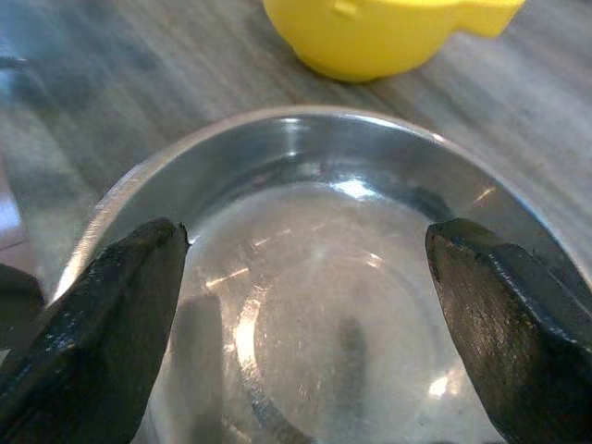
Question: What is the true 3D distance from pixel (142, 183) to the steel plate @ (324, 277)?
Answer: 7.1 cm

Question: Which is further into the scene, pixel (471, 350) or pixel (108, 166)?
Answer: Pixel (108, 166)

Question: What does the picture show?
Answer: Two dark gripper fingers are over an empty, shiny round metal dish on a grey wood-look surface, with part of a yellow cup-like object behind it.

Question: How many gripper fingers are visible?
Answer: Two.

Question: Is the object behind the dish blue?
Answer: No, it's yellow.

